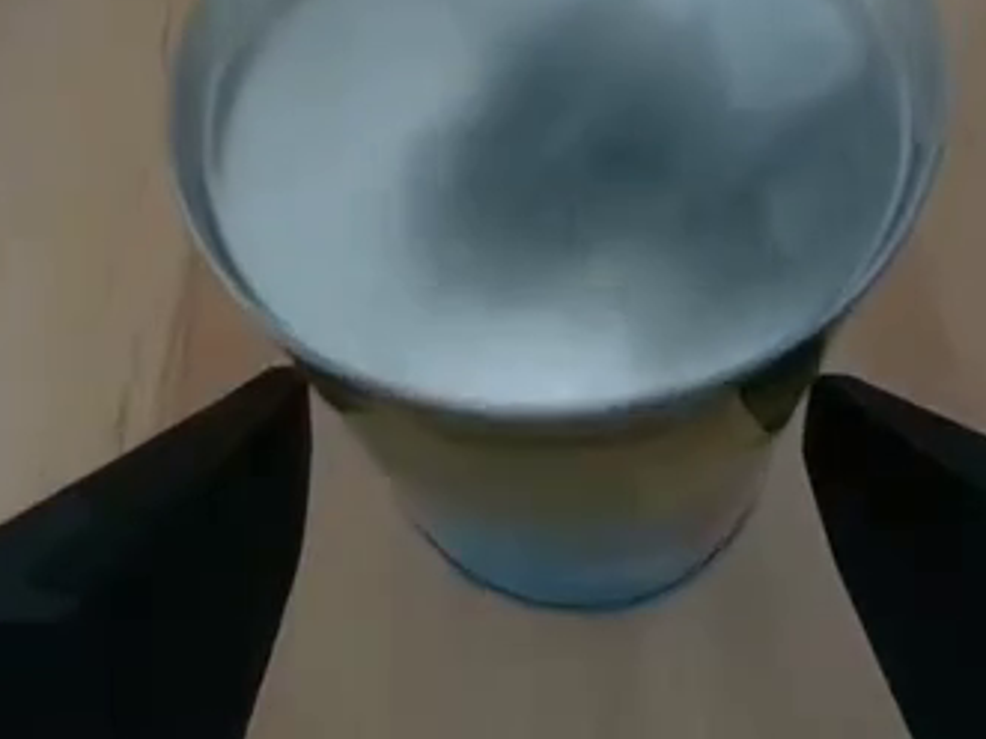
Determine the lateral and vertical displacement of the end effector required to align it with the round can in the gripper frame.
Left: 0.1 inches, up: 1.6 inches

